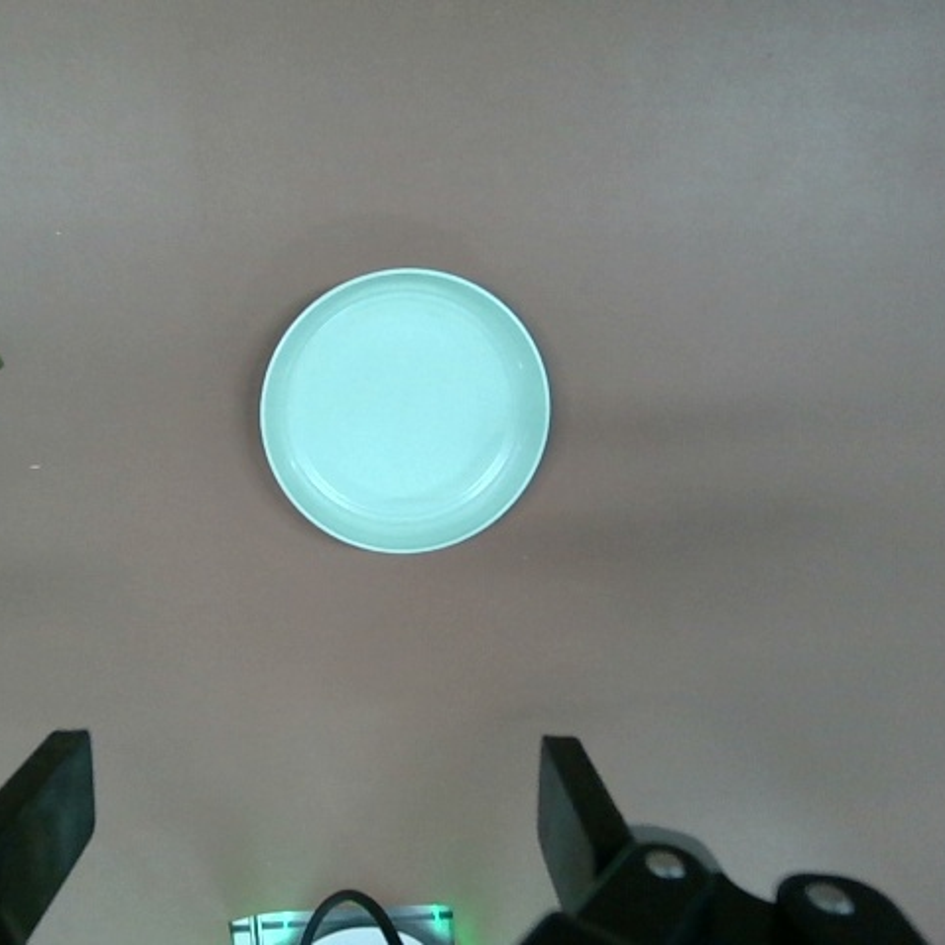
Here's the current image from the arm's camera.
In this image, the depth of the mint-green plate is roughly 54.1 cm.
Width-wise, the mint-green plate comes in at 19.8 cm.
